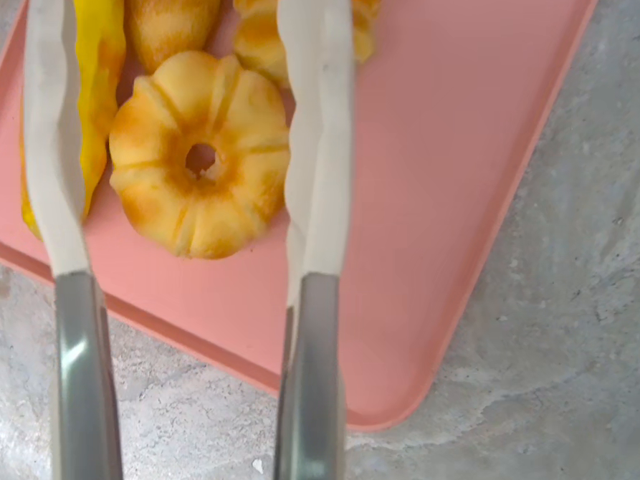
Question: Camera distance of the spot at pixel (639, 54)?
Answer: 12.0in

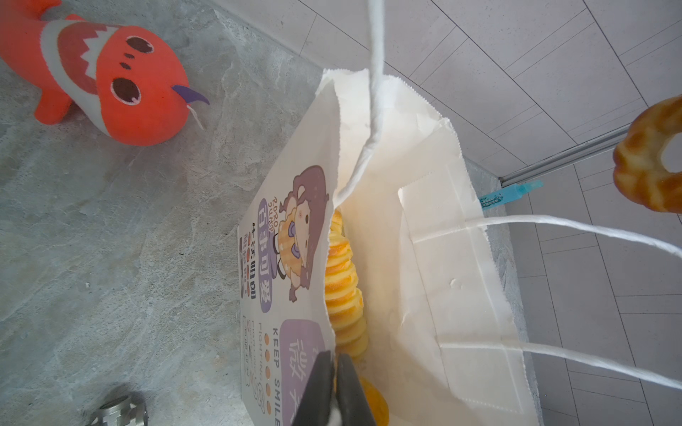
Question: Camera distance of the spot at pixel (141, 92)?
Answer: 9.7in

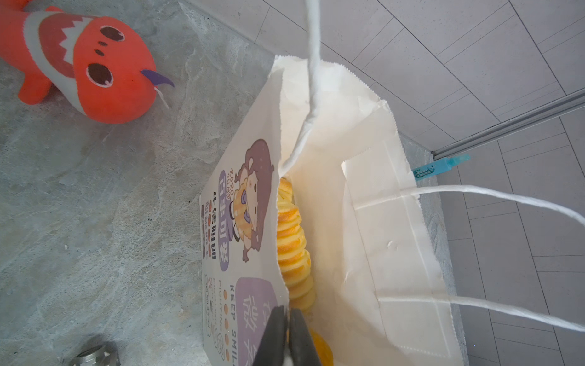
Question: Camera distance of the spot at pixel (423, 113)?
Answer: 28.6in

